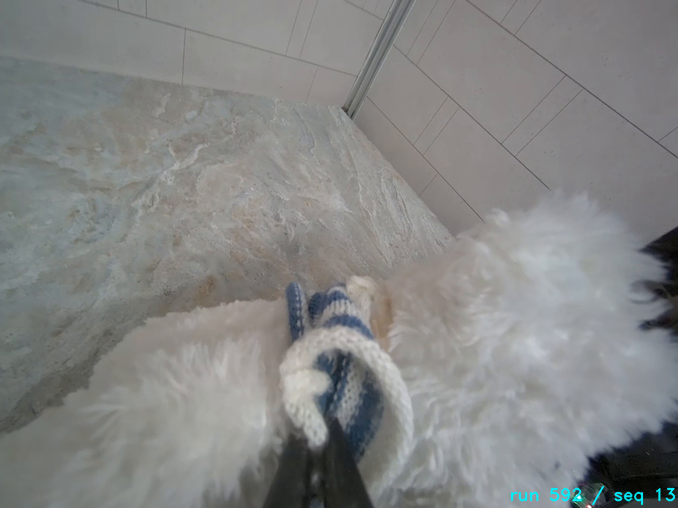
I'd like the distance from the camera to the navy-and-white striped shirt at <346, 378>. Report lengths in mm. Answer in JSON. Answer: {"answer_mm": 88}
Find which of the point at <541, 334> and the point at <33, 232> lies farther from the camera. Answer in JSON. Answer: {"answer": "point at <33, 232>"}
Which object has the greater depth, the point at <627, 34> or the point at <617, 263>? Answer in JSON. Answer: {"answer": "point at <627, 34>"}
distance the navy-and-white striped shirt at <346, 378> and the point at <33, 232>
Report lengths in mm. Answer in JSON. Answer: {"answer_mm": 337}
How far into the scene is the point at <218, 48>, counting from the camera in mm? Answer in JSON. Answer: {"answer_mm": 536}
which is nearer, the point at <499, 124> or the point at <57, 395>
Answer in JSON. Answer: {"answer": "point at <57, 395>"}
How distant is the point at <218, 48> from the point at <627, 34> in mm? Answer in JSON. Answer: {"answer_mm": 679}
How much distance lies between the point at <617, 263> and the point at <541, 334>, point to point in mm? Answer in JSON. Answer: {"answer_mm": 30}
